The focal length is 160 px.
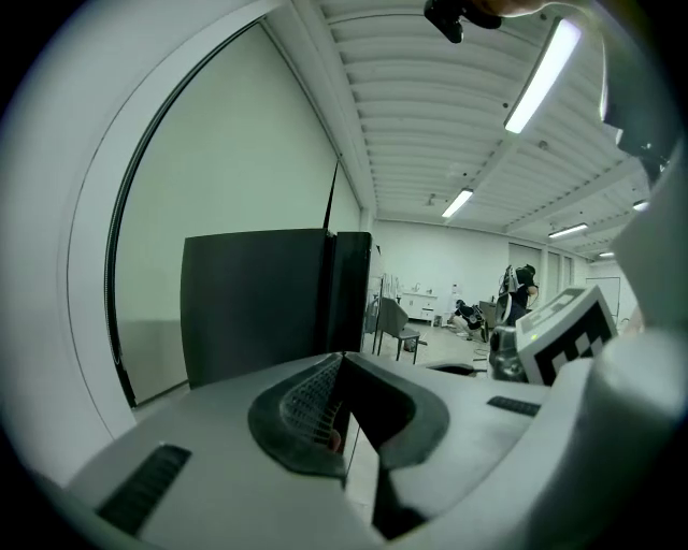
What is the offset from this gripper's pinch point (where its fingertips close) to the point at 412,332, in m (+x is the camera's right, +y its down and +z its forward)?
(0.829, 0.638, 1.710)

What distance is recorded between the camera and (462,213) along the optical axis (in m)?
3.404

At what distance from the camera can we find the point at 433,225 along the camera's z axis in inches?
160.51

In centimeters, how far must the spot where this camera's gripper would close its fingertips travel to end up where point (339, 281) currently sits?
6.9

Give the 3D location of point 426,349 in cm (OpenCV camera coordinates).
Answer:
(131.2, 117.4, 227.2)

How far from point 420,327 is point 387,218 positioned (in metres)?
2.939

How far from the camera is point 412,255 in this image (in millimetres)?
4150

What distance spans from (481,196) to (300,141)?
3.452 metres

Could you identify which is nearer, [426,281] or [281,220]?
[281,220]

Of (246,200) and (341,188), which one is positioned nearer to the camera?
(246,200)

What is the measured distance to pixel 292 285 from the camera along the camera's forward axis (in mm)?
173

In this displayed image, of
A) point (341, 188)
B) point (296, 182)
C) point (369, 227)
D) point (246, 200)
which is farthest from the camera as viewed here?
point (369, 227)

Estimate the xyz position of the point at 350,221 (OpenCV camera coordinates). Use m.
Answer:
(0.143, -0.964, 2.826)

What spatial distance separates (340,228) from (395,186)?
1715 mm

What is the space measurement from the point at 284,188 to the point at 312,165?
0.514m

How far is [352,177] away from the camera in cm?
243.1

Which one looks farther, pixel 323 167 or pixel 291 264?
pixel 323 167

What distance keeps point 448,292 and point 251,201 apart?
15.090 ft

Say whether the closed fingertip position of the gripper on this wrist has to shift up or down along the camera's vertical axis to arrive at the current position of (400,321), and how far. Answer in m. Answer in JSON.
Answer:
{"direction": "down", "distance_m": 0.437}

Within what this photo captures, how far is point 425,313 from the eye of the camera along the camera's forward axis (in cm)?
375.8

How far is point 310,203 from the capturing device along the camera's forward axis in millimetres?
1448

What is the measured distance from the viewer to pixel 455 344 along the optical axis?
253.3cm

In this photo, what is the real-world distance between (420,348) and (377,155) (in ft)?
10.244

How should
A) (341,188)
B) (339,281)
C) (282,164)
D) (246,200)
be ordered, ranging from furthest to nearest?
(341,188)
(282,164)
(246,200)
(339,281)

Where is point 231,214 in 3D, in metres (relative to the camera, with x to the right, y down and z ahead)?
(-0.558, -0.308, 0.695)

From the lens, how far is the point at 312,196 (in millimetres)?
1462

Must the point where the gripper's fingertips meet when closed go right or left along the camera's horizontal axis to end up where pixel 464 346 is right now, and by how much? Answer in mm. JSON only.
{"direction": "right", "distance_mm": 2211}
